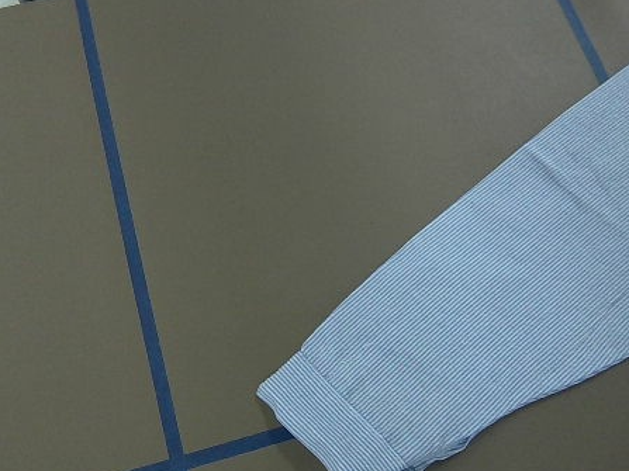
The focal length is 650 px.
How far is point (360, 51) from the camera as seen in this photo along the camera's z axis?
0.552 meters

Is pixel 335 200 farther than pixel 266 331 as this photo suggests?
Yes

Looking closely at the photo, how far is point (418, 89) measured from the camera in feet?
1.770

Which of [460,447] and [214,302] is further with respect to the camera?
[214,302]

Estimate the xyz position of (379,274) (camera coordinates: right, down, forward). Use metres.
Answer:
(0.047, 0.029, 0.478)

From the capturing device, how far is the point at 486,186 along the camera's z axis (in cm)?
50.8

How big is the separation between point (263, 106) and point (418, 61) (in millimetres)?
134

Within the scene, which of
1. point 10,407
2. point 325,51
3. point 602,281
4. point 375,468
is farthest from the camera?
point 325,51

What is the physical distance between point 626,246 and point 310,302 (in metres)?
0.243

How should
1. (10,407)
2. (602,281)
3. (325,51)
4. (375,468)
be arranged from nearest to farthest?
(375,468), (10,407), (602,281), (325,51)

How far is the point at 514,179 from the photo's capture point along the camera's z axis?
0.511m

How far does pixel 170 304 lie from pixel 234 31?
239mm

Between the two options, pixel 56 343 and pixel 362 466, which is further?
pixel 56 343

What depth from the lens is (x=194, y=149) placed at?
1.688ft

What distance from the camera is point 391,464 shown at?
0.414 m

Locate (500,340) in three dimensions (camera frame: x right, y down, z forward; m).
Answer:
(0.132, 0.075, 0.463)

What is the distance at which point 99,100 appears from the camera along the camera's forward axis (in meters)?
0.528

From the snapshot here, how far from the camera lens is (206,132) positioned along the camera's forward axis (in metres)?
0.520

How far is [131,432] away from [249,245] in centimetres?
15.5

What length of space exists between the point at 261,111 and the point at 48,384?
25.9cm

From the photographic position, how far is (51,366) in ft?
1.477

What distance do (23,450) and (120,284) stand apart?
0.128 meters

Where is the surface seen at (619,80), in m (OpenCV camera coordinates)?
(0.252, -0.127, 0.546)
